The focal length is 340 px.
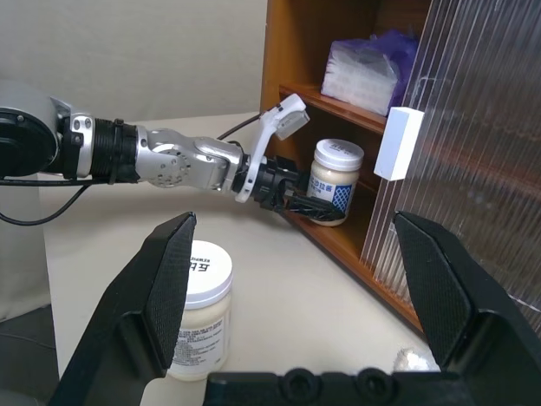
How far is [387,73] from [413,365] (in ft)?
0.852

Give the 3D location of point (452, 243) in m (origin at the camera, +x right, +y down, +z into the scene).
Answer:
(0.045, 0.010, 0.084)

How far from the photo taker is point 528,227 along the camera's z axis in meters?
0.221

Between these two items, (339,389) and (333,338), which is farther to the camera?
(333,338)

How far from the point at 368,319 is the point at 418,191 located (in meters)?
0.133

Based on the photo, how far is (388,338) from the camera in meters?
0.307

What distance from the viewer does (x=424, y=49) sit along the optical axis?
0.248 metres

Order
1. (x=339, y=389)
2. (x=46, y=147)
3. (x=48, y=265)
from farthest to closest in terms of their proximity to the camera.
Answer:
1. (x=48, y=265)
2. (x=46, y=147)
3. (x=339, y=389)

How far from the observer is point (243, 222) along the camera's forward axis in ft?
1.451

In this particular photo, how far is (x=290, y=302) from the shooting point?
33.2 cm

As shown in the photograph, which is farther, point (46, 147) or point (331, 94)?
point (331, 94)

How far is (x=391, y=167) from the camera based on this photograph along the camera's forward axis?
270 millimetres

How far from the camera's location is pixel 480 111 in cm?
22.7

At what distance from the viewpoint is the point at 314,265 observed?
1.265ft

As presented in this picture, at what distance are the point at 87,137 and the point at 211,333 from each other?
0.655ft

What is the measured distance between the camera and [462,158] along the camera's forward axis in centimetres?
24.4

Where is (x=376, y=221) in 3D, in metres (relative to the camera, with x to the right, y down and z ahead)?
(0.100, 0.018, 0.321)

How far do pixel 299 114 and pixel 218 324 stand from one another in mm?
228

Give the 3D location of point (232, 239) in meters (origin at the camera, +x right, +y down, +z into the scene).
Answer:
(-0.045, 0.044, 0.408)

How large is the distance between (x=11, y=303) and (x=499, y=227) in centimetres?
133.9

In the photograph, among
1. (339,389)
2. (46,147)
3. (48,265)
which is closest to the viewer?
(339,389)

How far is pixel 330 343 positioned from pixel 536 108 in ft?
0.745

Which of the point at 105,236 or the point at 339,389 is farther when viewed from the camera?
the point at 105,236
